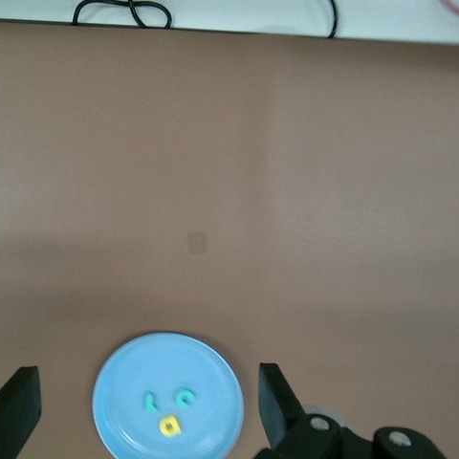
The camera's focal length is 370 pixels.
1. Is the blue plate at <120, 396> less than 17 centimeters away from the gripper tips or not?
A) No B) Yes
A
